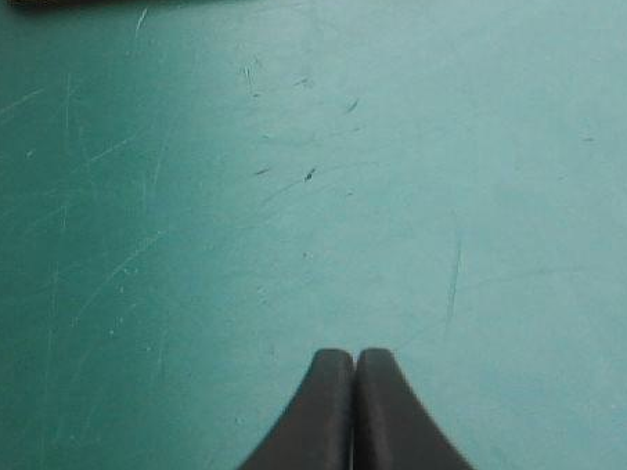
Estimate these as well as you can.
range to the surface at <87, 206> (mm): 256
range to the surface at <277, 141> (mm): 257
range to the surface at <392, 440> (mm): 88
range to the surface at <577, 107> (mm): 248
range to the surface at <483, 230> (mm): 235
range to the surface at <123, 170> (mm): 260
